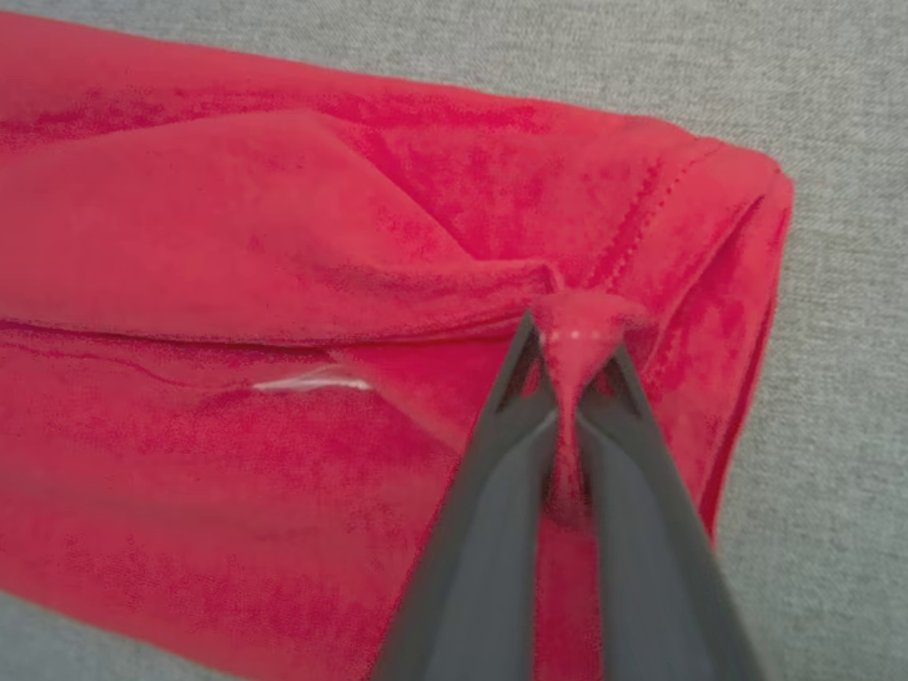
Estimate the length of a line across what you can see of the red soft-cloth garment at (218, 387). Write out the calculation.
True size ≈ 14.1 cm
Edges: (175, 651), (273, 59)
Size in the image = √((273 − 175)² + (651 − 59)²) = 600 px
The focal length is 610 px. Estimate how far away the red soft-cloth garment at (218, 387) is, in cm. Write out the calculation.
Depth = focal length × true size ÷ size in the image = 610 × 14.1 ÷ 600 = 14.3 cm
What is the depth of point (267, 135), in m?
0.145
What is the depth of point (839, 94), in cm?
13.9
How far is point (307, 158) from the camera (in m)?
0.142
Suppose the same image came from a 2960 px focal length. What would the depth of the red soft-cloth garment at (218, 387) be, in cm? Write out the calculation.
Depth = focal length × true size ÷ size in the image = 2960 × 14.1 ÷ 600 = 69.6 cm
